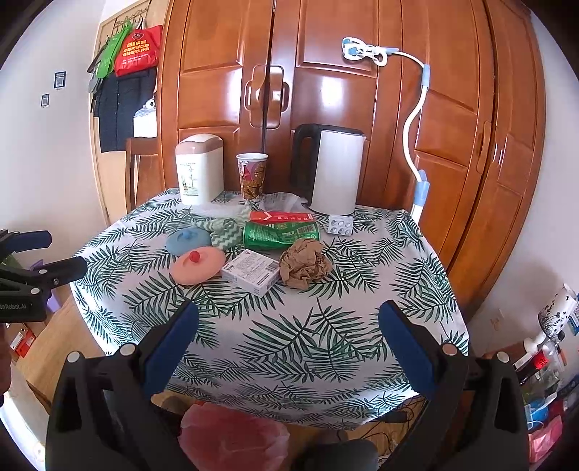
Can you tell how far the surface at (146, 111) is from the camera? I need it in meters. I'd say 0.863 m.
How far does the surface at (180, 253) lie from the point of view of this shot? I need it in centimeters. The surface at (180, 253) sits about 39.4 cm away.
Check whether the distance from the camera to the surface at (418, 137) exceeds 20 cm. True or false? true
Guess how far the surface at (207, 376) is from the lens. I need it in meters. I'd say 0.383 m.
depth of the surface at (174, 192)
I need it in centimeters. Looks like 69.5 cm.
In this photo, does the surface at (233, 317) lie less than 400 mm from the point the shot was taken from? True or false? true
